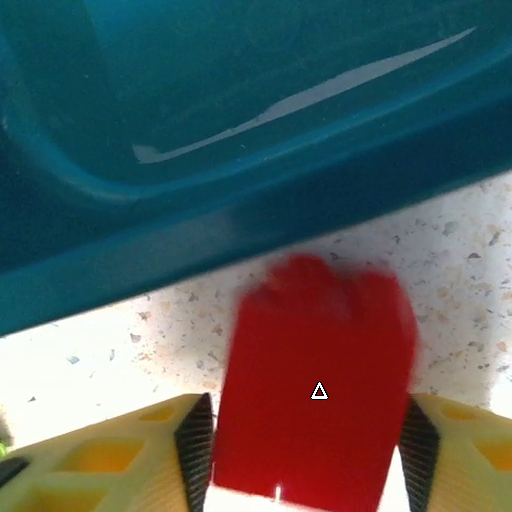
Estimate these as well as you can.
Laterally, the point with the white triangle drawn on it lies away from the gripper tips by 0.3 centimeters to the right.
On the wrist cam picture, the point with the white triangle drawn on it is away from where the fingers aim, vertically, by 1.3 centimeters up.
